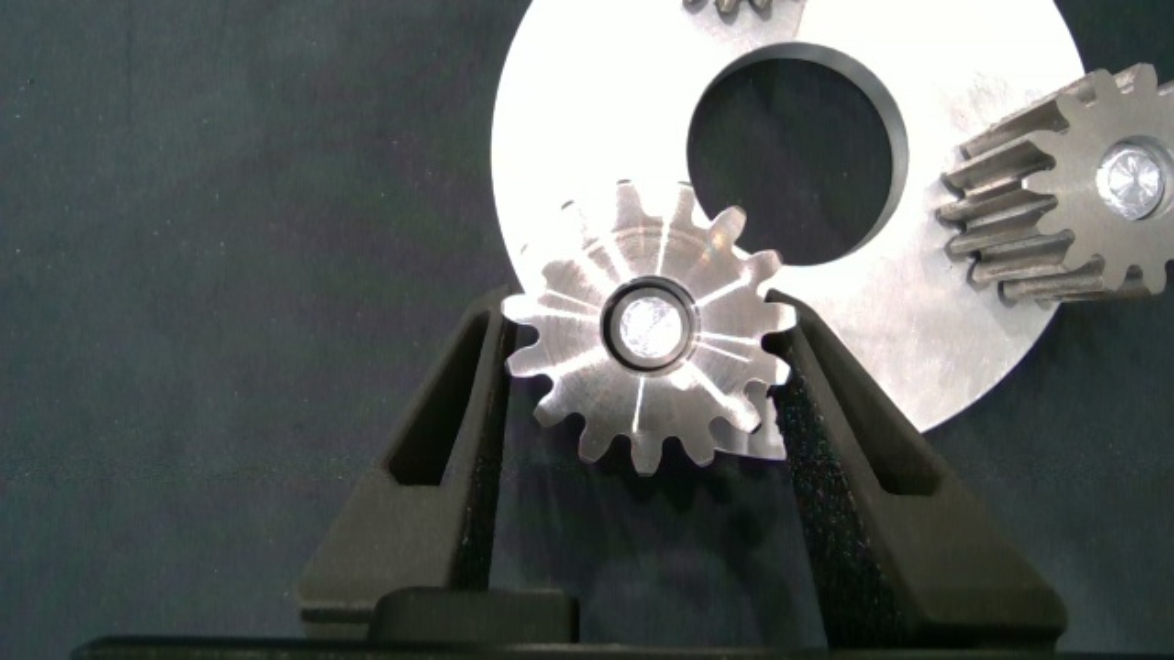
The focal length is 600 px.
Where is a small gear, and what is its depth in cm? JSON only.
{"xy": [650, 312], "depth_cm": 10.0}
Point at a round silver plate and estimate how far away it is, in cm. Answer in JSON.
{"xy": [617, 63], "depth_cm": 13.5}
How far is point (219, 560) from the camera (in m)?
0.133
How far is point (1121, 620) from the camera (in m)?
0.143
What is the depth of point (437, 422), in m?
0.090
